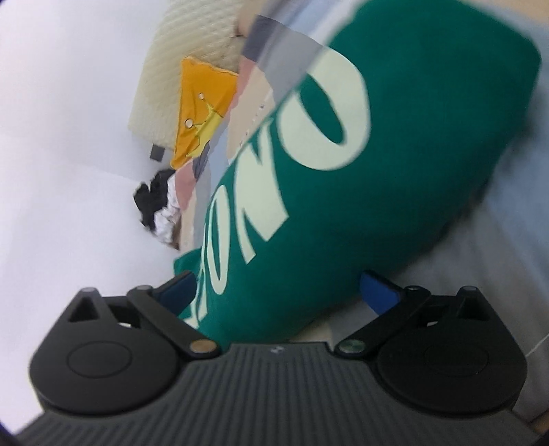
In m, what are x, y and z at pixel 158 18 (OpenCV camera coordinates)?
(-0.589, -0.952, 0.863)

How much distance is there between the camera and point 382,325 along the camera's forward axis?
6.7 centimetres

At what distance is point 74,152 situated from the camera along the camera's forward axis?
1392 mm

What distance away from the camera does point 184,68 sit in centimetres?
98.2

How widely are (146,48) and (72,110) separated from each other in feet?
2.29

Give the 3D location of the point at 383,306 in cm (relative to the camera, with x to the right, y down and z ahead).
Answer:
(4.5, 4.1, 9.9)

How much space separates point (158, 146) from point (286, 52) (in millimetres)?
1239

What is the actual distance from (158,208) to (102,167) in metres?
0.65

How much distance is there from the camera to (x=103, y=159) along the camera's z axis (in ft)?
4.91

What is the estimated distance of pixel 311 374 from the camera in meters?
0.05

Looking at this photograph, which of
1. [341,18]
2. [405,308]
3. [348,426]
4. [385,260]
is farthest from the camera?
[341,18]

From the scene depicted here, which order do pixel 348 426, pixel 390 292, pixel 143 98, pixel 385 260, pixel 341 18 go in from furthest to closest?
pixel 143 98 → pixel 341 18 → pixel 385 260 → pixel 390 292 → pixel 348 426

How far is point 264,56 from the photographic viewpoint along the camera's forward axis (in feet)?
2.28

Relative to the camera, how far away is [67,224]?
1.20 metres

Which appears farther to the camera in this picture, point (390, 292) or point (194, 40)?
point (194, 40)

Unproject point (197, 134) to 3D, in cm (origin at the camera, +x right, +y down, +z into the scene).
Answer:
(-37.7, -36.4, 109.6)

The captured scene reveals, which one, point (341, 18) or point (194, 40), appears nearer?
point (341, 18)

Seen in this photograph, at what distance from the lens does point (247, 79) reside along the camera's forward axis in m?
0.77

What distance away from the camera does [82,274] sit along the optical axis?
112.2cm

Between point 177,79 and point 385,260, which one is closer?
point 385,260

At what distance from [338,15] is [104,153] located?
5.662 ft

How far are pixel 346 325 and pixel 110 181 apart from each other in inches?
75.90

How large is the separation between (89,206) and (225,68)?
1.25 metres
